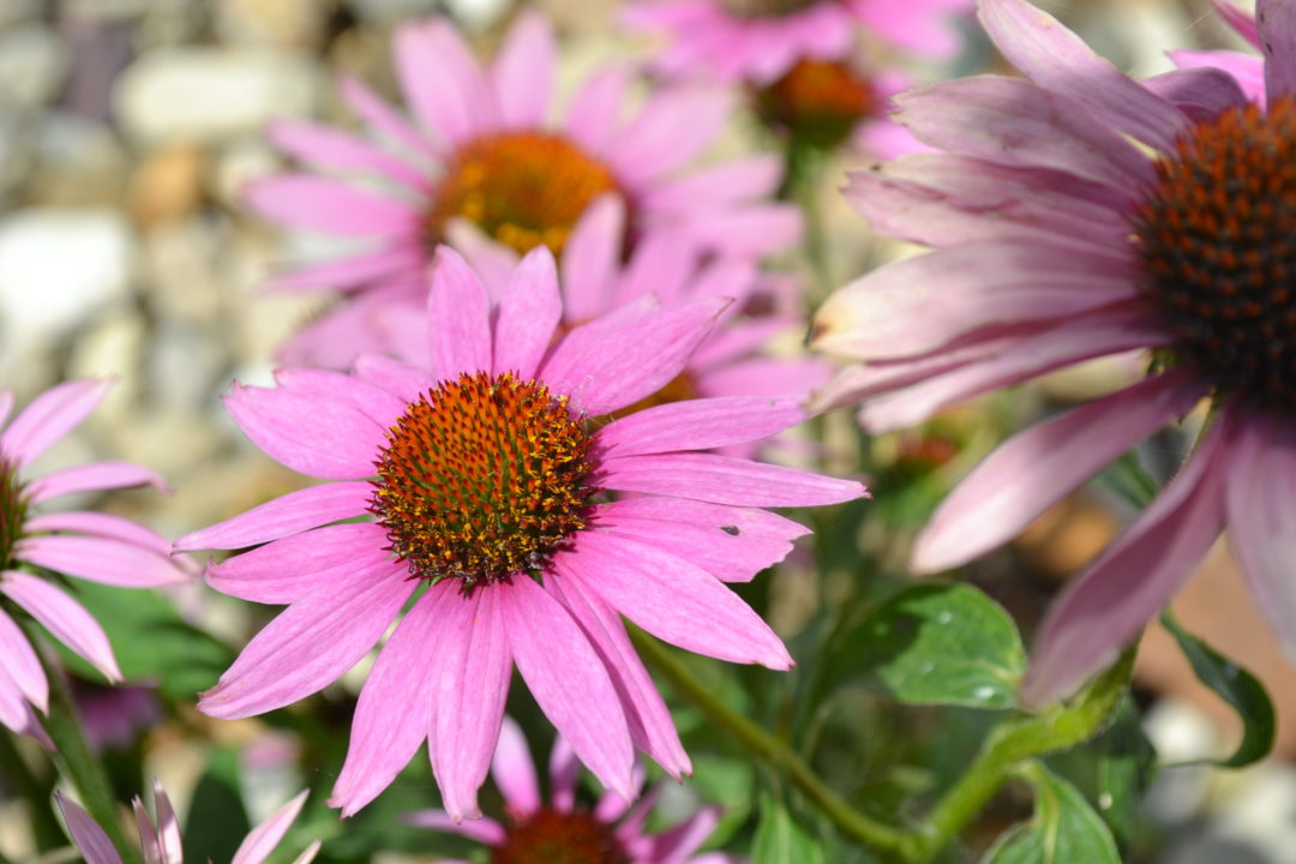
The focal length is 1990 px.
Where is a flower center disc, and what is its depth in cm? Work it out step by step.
Location: (484, 478)
Endpoints: (393, 549), (569, 413)
Size in pixels = sqrt((569 - 393)^2 + (549 - 413)^2) = 222 px
Physical size ≈ 2.9 cm
Distance = focal length * physical size / size in pixels = 1990 * 2.9 / 222 = 26.0 cm
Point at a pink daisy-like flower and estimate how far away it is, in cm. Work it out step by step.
Location: (504, 533)
Endpoints: (204, 699), (799, 419)
Size in pixels = sqrt((799 - 204)^2 + (699 - 419)^2) = 658 px
Physical size ≈ 8.5 cm
Distance = focal length * physical size / size in pixels = 1990 * 8.5 / 658 = 25.7 cm
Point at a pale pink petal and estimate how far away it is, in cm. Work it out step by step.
Location: (1047, 469)
Endpoints: (911, 563), (1188, 373)
Size in pixels = sqrt((1188 - 911)^2 + (563 - 373)^2) = 336 px
Physical size ≈ 3.9 cm
Distance = focal length * physical size / size in pixels = 1990 * 3.9 / 336 = 23.1 cm
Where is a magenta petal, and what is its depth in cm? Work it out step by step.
Location: (1131, 580)
Endpoints: (1026, 703), (1224, 432)
Size in pixels = sqrt((1224 - 1026)^2 + (703 - 432)^2) = 336 px
Physical size ≈ 3.7 cm
Distance = focal length * physical size / size in pixels = 1990 * 3.7 / 336 = 21.9 cm
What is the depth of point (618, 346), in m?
0.269
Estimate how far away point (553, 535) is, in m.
0.263
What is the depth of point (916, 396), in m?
0.237
